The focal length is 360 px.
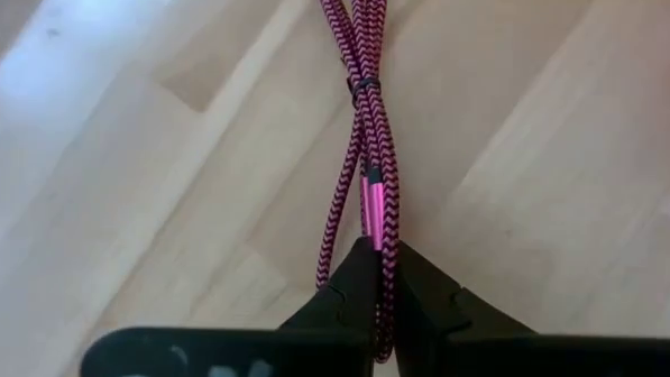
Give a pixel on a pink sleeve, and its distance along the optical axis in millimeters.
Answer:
[374, 207], 99 millimeters

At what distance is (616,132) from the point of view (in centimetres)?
10.9

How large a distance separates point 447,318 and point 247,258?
83mm

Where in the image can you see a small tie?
(360,83)

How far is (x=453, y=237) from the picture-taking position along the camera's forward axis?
113 mm

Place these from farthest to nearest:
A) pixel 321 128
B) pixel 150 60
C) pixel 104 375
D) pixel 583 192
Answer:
pixel 150 60 → pixel 321 128 → pixel 583 192 → pixel 104 375

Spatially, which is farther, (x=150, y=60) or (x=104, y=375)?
(x=150, y=60)

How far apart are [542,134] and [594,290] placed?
48mm

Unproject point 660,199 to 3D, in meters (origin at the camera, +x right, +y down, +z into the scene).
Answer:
(0.094, 0.003, 0.103)

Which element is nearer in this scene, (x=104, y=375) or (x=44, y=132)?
(x=104, y=375)

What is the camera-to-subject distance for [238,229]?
130 mm

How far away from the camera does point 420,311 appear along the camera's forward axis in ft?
0.212

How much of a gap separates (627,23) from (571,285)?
8.4 centimetres

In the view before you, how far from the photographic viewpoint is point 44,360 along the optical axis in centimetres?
13.8

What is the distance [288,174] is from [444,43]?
0.233 feet

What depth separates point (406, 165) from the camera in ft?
0.397

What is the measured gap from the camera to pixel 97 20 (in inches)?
6.47

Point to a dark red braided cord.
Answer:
(365, 121)

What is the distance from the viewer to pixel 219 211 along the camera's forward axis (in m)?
0.133

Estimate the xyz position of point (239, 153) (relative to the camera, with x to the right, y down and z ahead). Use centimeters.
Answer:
(-3.5, -1.3, 13.6)
